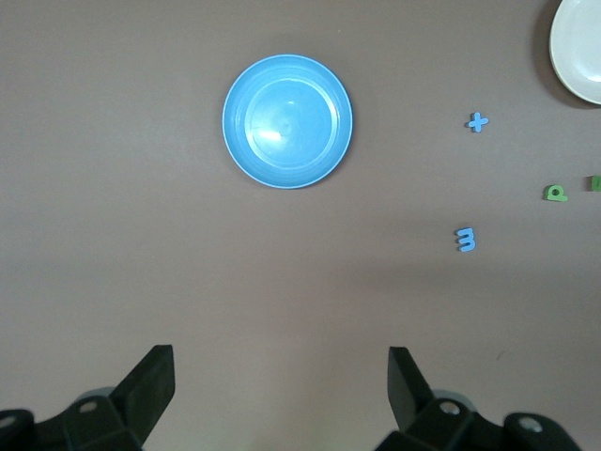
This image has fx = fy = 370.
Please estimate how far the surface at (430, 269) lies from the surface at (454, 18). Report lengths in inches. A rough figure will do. About 15 inches.
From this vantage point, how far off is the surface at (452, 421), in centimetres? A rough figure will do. 10 centimetres from the camera.
